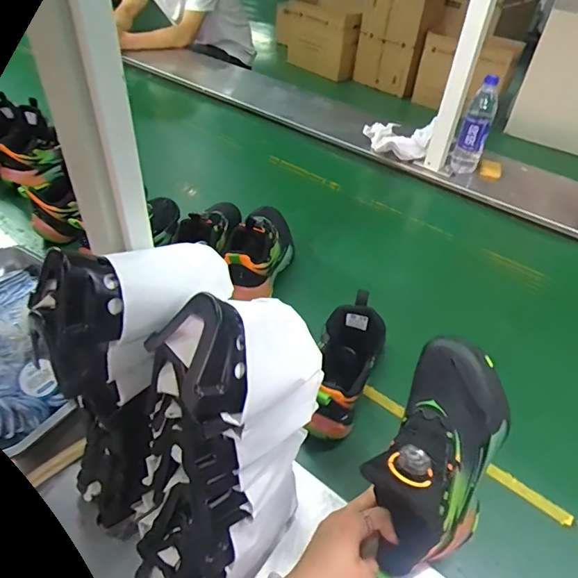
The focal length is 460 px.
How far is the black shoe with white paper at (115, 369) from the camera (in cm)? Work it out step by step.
Opposite edges: (220, 255), (100, 525)
True size ≈ 25.8 cm
Apparent size = √((220 - 100)² + (525 - 255)²) = 295 px
Depth = focal length × true size / apparent size = 460 × 25.8 / 295 = 40.2 cm
